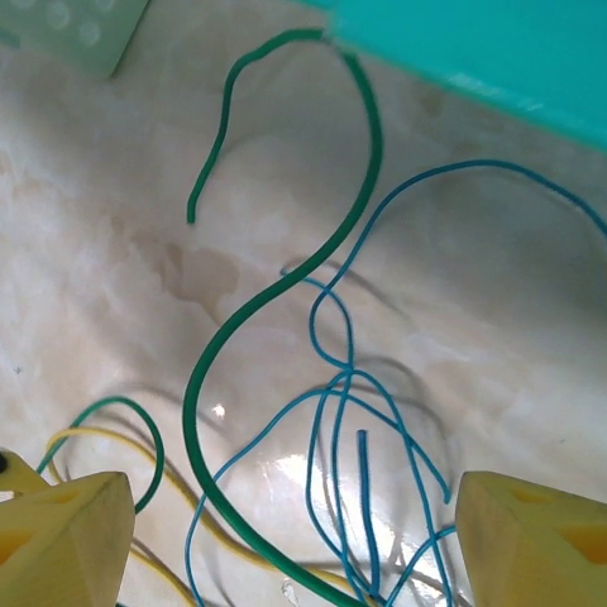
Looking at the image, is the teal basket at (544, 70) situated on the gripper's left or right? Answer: right
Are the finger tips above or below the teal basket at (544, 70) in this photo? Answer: below
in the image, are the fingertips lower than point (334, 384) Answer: yes
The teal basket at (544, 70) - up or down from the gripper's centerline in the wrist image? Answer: up
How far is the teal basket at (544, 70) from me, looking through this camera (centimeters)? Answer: 5.5 centimeters
